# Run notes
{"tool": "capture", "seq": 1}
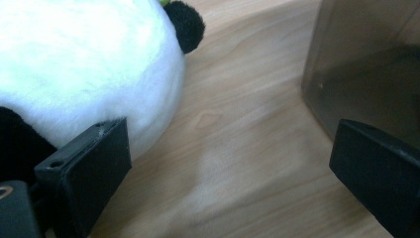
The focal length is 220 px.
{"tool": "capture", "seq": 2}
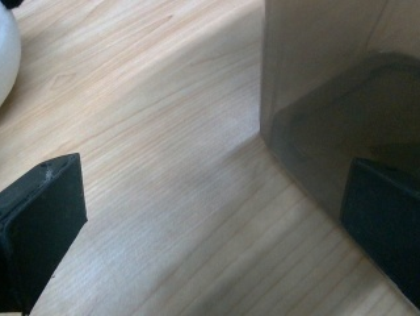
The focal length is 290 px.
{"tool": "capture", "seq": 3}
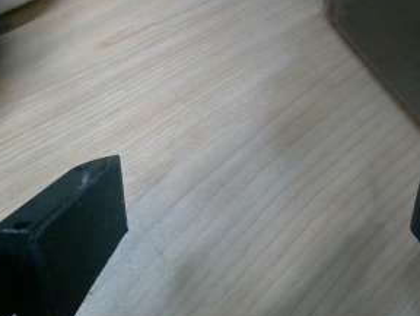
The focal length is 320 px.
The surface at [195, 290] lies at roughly 4.7 in from the camera.
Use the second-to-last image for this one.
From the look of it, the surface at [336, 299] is 5.0 in from the camera.
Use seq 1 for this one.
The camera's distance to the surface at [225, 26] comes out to 8.4 in.
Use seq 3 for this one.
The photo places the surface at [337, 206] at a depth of 5.0 in.
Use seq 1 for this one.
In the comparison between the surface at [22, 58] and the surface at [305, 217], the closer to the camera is the surface at [22, 58].
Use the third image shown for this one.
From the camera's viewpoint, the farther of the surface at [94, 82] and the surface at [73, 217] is the surface at [94, 82].
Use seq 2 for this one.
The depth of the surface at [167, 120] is 7.1 in.
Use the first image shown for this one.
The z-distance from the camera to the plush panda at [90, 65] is 3.3 in.
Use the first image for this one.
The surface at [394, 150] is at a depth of 2.6 in.
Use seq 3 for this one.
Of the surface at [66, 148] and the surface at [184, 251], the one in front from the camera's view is the surface at [184, 251].
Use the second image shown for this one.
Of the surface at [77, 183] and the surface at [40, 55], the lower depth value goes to the surface at [77, 183].
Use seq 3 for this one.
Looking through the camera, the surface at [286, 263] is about 4.7 in away.
